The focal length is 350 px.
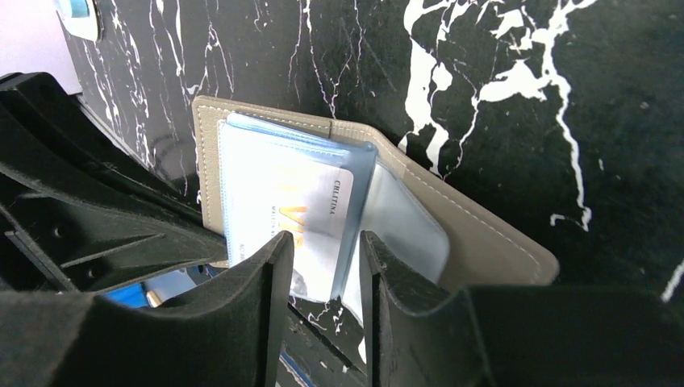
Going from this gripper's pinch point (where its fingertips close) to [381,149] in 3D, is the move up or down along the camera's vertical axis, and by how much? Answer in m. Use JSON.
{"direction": "up", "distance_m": 0.037}

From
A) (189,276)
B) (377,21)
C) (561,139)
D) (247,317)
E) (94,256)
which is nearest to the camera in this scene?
(247,317)

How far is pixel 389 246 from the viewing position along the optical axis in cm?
15.5

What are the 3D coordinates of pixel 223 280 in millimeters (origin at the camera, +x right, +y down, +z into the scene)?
(-31, 22, 90)

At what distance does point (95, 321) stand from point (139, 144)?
1.412 ft

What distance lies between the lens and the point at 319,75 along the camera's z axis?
158mm

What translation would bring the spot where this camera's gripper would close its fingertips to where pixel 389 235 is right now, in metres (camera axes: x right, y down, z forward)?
(0.028, -0.001, 0.004)

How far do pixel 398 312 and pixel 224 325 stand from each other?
0.102 feet

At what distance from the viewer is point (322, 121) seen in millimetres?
143

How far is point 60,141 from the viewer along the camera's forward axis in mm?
160

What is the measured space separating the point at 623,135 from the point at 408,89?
0.07m

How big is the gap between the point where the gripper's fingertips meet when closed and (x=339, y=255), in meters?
0.02

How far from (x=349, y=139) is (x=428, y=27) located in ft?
0.17

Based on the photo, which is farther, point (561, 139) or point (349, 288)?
point (349, 288)

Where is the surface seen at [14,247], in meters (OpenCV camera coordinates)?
(-0.152, 0.024, 0.161)

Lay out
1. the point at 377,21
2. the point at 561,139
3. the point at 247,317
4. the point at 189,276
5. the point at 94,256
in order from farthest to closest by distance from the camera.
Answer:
the point at 189,276 → the point at 94,256 → the point at 377,21 → the point at 561,139 → the point at 247,317

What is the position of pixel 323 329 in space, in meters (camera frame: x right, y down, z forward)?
(-0.013, 0.091, 0.239)

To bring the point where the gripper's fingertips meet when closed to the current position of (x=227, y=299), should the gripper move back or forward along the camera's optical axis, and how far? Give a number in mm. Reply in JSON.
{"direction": "back", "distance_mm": 75}

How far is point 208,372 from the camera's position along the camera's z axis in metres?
0.06

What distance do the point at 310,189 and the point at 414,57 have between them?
0.214 feet

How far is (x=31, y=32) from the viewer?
0.49 meters

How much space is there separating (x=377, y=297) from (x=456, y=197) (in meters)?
0.06

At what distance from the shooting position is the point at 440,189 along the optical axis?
13.1cm

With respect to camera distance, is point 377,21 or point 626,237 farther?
point 377,21

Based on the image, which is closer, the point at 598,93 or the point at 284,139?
the point at 598,93

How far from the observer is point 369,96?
14.2 centimetres

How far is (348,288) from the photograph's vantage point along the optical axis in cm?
19.1
